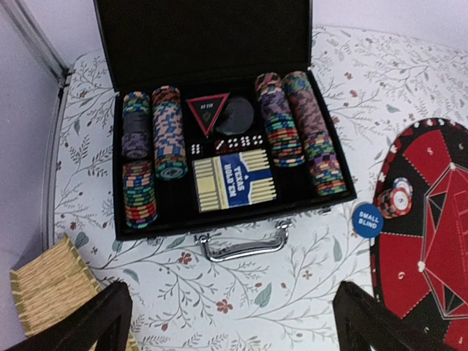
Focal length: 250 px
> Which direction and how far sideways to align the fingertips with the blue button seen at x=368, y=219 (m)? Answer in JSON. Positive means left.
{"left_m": -0.185}
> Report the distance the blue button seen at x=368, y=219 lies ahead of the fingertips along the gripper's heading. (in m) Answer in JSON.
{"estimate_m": 0.184}
